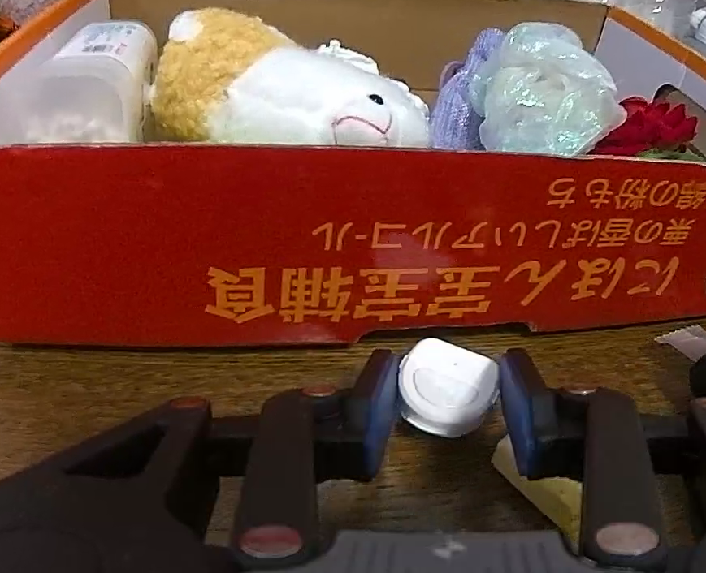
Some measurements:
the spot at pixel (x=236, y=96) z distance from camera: 22 centimetres
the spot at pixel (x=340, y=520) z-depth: 15 centimetres
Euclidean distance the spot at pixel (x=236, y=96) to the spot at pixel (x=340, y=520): 15 centimetres
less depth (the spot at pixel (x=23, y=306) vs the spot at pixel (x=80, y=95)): the spot at pixel (x=23, y=306)
